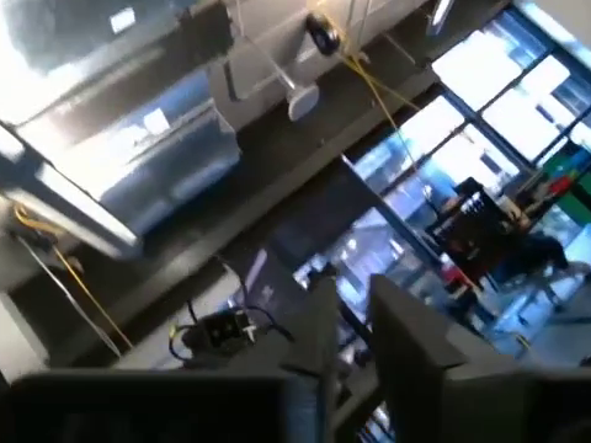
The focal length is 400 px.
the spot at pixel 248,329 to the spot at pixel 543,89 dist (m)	5.31
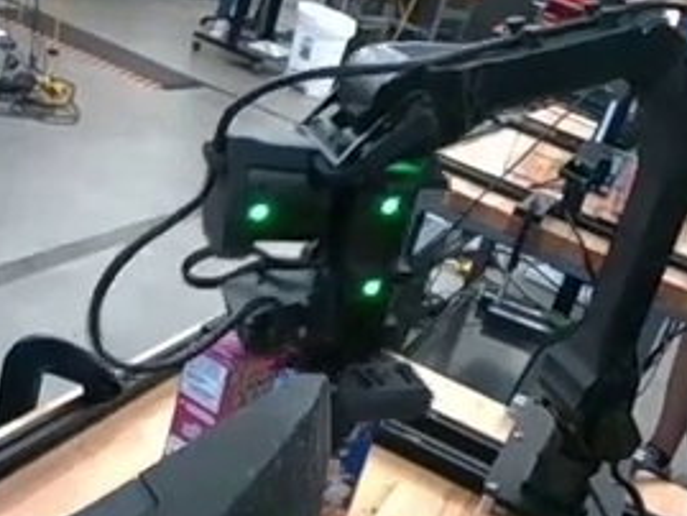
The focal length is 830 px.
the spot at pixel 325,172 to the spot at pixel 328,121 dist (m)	0.05
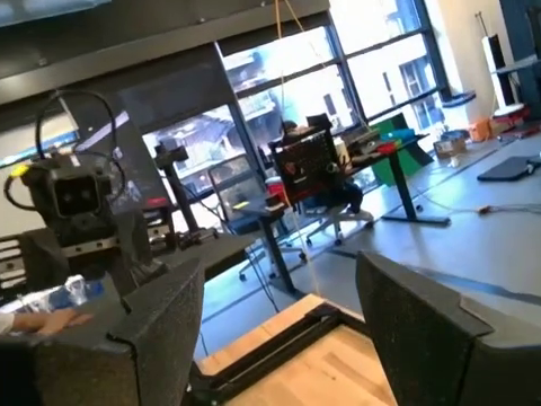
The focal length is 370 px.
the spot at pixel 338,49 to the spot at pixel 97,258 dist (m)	4.79
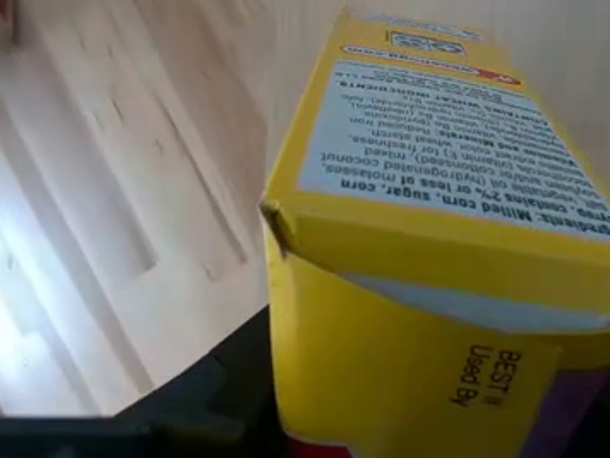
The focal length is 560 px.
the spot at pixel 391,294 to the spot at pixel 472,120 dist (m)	0.04
